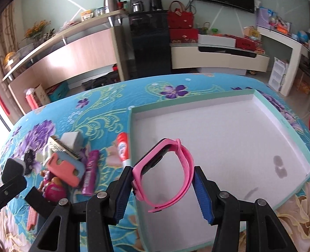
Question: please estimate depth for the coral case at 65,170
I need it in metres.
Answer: roughly 0.168 m

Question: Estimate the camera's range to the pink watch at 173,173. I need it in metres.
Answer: roughly 0.174 m

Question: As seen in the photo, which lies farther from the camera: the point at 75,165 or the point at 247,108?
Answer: the point at 247,108

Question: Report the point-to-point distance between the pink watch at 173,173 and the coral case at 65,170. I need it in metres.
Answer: roughly 0.165 m

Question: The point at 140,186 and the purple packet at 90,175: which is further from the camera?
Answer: the purple packet at 90,175

